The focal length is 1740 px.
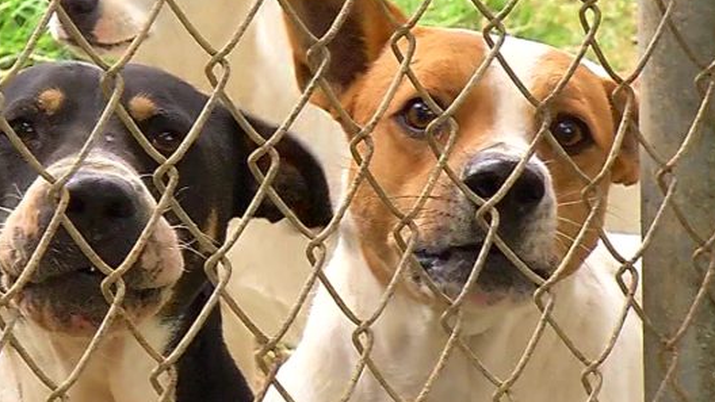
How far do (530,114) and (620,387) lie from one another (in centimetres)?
54

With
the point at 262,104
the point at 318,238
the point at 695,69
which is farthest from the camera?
the point at 262,104

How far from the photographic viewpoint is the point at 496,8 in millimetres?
6685

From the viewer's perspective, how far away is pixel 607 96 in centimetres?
330

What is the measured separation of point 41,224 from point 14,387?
32cm

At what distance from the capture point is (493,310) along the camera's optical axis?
2.98 metres

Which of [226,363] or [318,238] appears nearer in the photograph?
[318,238]

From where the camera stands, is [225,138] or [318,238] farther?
[225,138]

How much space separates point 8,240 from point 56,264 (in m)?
0.08

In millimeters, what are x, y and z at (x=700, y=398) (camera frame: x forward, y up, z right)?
(2735, -303, 526)

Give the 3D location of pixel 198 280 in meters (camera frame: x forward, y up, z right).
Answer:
(2.65, -0.12, -0.24)

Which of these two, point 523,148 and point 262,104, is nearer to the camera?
point 523,148

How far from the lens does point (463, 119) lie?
3.06 metres

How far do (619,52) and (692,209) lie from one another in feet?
14.0

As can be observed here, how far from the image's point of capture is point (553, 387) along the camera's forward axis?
3119mm

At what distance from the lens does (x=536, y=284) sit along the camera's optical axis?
287cm

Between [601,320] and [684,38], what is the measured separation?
72 centimetres

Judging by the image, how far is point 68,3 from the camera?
4.52 m

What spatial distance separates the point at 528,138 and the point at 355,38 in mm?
429

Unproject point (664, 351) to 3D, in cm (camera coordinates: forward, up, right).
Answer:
(271, -23, 47)

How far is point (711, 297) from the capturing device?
2.72 meters

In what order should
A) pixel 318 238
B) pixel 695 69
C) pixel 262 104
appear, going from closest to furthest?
pixel 318 238 < pixel 695 69 < pixel 262 104

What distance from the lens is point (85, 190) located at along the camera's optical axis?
232 cm
